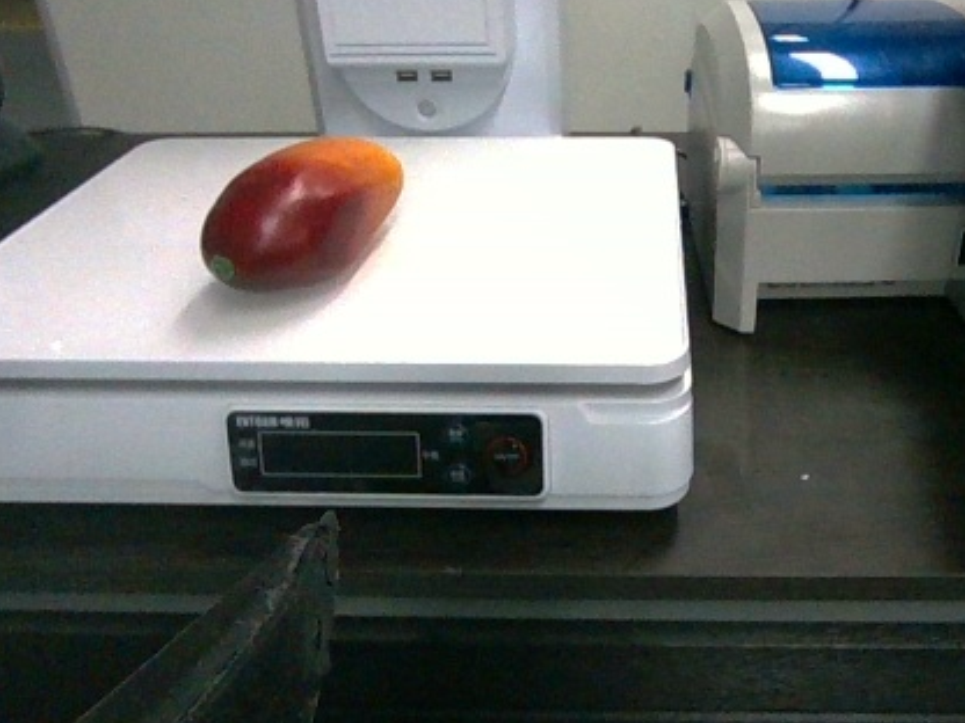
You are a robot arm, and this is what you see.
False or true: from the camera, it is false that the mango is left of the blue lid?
False.
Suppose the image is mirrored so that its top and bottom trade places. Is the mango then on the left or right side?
Left.
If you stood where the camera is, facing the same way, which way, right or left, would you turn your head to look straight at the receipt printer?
Right.
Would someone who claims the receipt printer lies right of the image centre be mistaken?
No.
